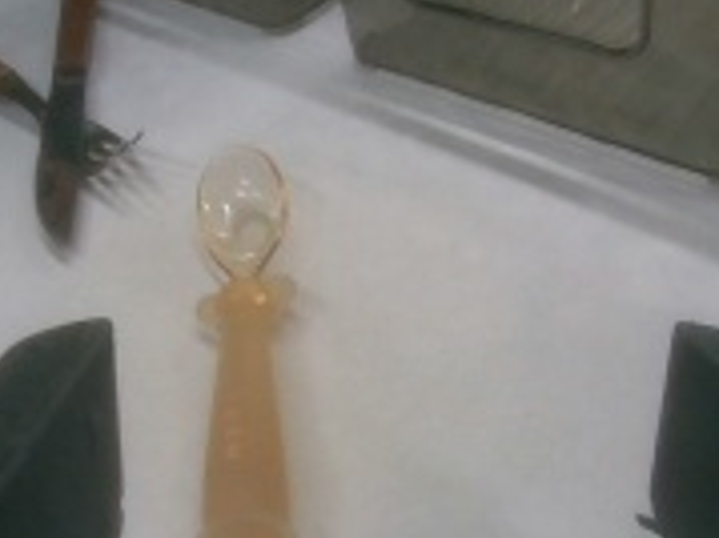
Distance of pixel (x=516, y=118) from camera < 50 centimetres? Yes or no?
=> yes
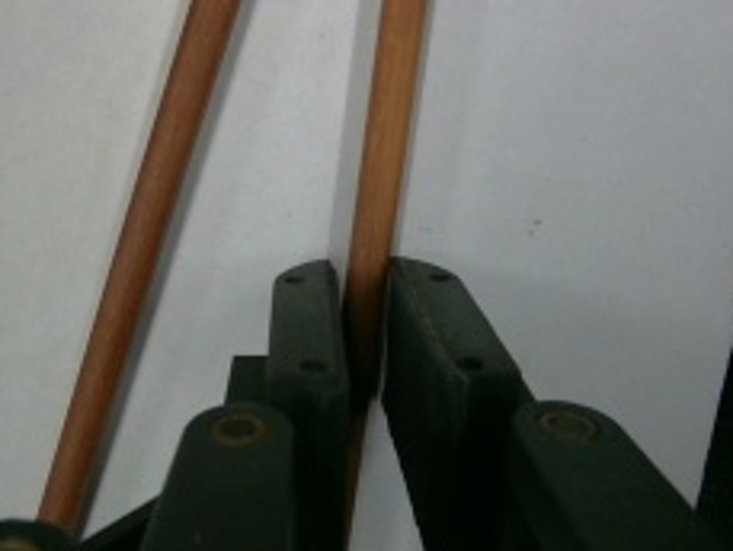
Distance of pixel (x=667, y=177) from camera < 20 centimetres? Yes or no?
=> yes
